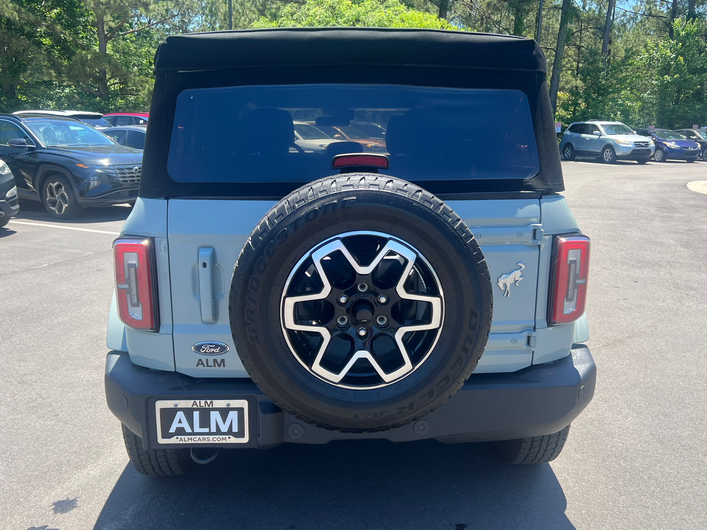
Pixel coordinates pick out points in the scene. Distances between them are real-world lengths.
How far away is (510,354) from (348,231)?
95cm

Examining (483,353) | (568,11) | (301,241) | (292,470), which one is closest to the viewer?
(301,241)

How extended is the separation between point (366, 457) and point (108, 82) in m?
33.0

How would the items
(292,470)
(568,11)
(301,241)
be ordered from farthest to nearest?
(568,11) > (292,470) > (301,241)

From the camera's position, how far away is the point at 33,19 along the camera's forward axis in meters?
25.7

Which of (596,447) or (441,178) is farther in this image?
(596,447)

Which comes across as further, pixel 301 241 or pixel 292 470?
pixel 292 470

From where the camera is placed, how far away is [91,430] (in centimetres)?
362

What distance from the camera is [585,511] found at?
287 cm

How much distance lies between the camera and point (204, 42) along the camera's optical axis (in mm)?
2537

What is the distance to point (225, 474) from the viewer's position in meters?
3.15

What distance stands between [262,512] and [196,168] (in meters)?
1.57

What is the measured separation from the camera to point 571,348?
281 centimetres

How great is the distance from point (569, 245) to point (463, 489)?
132cm

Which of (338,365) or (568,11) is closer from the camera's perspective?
(338,365)

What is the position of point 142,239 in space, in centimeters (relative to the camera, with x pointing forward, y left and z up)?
(249, 85, 10)

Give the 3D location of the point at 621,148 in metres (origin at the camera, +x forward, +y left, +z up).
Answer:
(26.67, -11.55, 5.01)

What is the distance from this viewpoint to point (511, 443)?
3.16 m

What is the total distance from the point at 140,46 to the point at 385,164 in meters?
37.0

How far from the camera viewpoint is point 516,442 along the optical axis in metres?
3.11

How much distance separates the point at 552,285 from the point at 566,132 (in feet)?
94.6

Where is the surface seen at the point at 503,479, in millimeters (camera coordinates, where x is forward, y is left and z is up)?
(3146, -761, -1089)

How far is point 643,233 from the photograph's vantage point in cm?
1020
